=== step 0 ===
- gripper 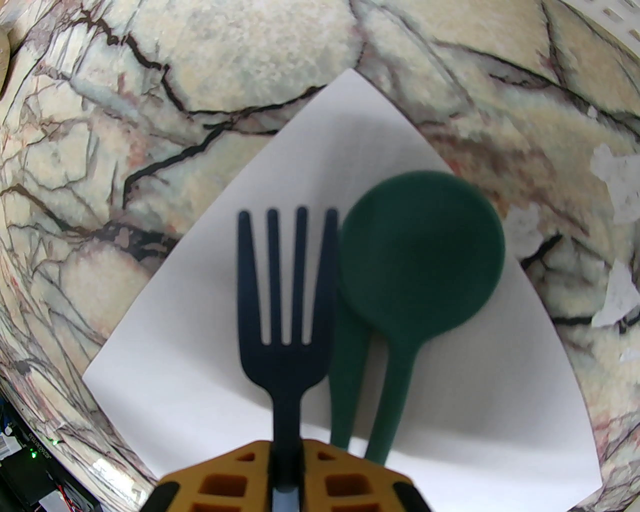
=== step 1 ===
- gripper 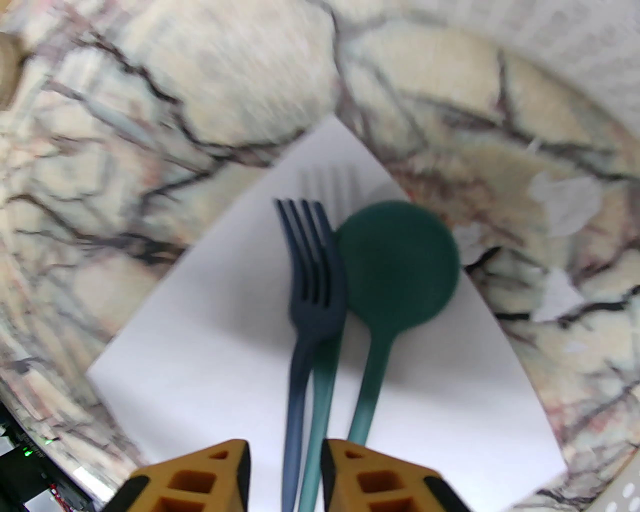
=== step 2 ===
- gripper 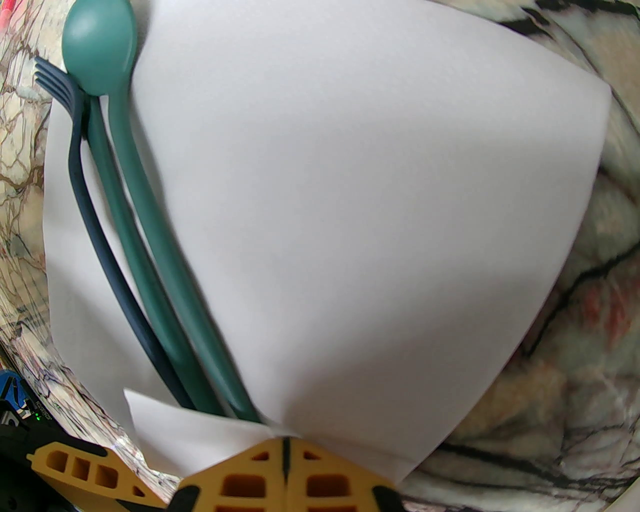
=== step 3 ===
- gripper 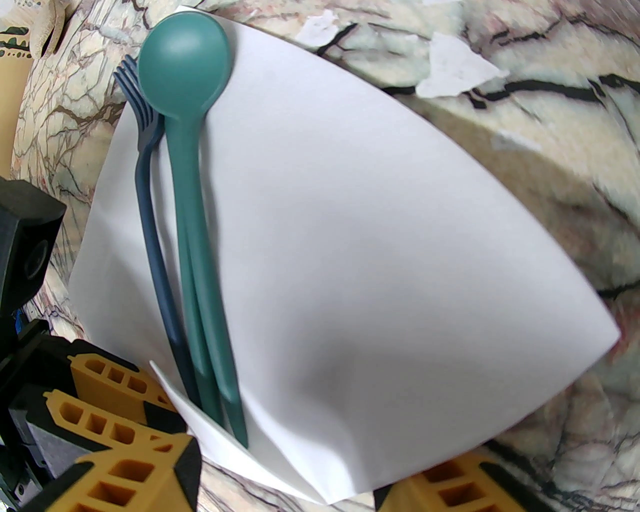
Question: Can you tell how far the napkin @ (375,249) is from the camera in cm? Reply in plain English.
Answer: Maybe 8 centimeters.

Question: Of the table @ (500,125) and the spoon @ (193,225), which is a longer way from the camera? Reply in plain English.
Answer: The spoon is more distant.

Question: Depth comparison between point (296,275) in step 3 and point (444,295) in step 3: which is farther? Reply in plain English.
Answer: Point (296,275) in step 3 is further away.

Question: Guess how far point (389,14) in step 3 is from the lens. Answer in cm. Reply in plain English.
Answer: Close to 7 centimeters.

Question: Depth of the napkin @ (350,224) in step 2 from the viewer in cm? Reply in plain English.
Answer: Approximately 7 centimeters.

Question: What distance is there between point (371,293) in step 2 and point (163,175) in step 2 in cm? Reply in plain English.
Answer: About 7 centimeters.

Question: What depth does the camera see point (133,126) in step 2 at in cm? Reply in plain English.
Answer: Close to 9 centimeters.

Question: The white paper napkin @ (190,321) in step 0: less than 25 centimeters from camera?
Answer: yes

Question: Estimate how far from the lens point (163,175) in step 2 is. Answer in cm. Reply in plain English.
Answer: 9 centimeters or so.

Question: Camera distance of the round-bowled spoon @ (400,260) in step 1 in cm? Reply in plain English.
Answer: 10 centimeters, roughly.

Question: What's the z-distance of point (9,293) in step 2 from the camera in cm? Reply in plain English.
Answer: Close to 25 centimeters.

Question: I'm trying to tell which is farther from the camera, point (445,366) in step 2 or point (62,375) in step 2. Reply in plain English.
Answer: Point (62,375) in step 2 is farther.

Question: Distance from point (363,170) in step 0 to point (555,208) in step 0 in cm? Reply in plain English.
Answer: Around 6 centimeters.

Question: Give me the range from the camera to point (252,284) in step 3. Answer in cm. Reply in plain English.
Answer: Approximately 11 centimeters.

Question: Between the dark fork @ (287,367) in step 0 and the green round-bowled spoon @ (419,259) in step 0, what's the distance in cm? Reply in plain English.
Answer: Best guess: 4 centimeters.

